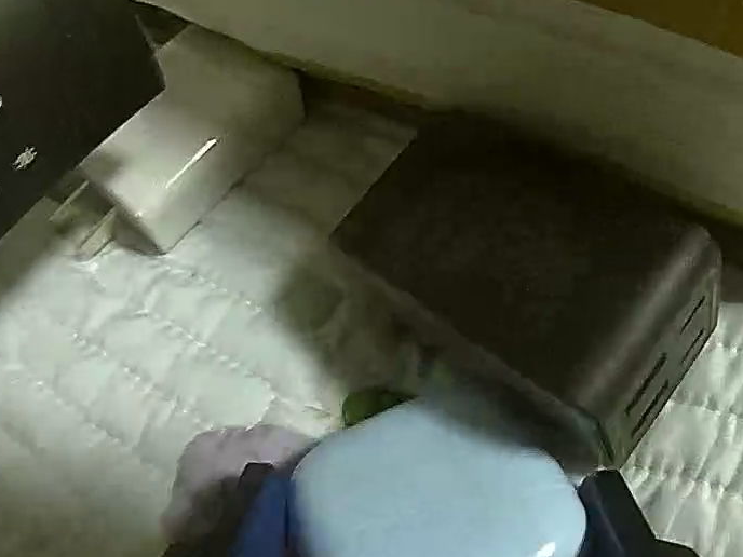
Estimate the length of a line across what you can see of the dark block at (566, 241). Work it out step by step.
Real size: about 4.3 cm
Edges: (462, 365), (623, 175)
Size in pixels = sqrt((623 - 462)^2 + (365 - 175)^2) = 249 px
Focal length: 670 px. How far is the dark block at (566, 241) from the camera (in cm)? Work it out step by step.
Depth = focal length * real size / size in pixels = 670 * 4.3 / 249 = 11.6 cm
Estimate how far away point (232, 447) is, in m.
0.126
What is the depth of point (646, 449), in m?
0.120
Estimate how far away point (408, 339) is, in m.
0.139
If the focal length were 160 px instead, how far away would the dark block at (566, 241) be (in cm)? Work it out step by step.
Depth = focal length * real size / size in pixels = 160 * 4.3 / 249 = 2.8 cm
